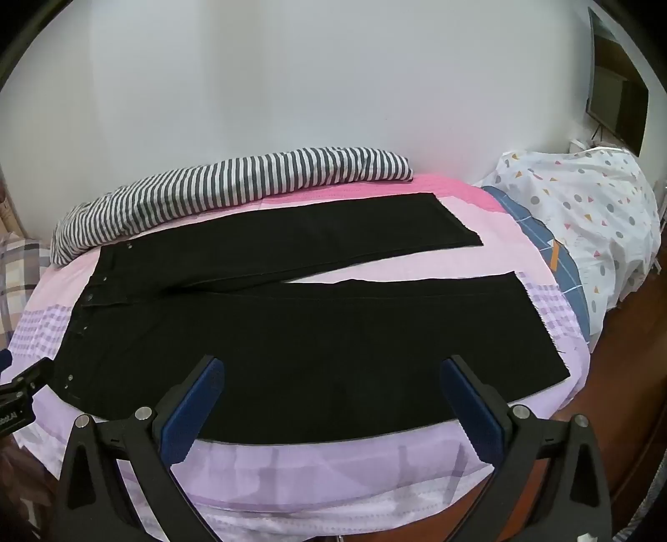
The depth of the point at (411, 485) is 6.8 inches.
Between the point at (486, 365) and the point at (275, 107), the object deeper in the scene is the point at (275, 107).
The camera depth at the point at (518, 229) is 19.6 inches.
The depth of the point at (361, 355) is 10.0 inches.
The point at (229, 378) appears at a camera distance of 9.4 inches.
The camera sees the point at (391, 438) at a depth of 7.7 inches.
